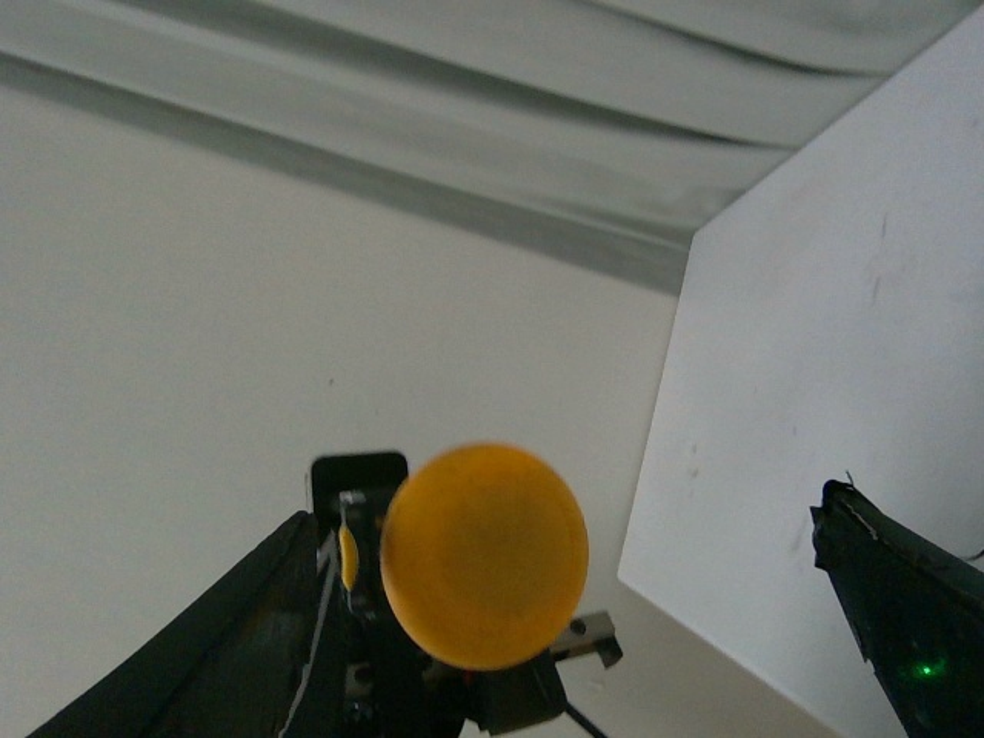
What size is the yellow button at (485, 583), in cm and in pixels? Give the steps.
Real size ≈ 3.9 cm
Opposite edges: (485, 445), (485, 669)
Size in pixels = 669 - 445 = 224 px
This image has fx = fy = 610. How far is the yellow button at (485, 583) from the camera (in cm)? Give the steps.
Distance = focal length · real size / size in pixels = 610 · 3.9 / 224 = 10.6 cm
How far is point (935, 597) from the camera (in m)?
0.075
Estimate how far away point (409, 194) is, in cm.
81.9
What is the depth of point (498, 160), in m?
0.733
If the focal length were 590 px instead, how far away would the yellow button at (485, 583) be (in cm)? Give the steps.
Distance = focal length · real size / size in pixels = 590 · 3.9 / 224 = 10.3 cm
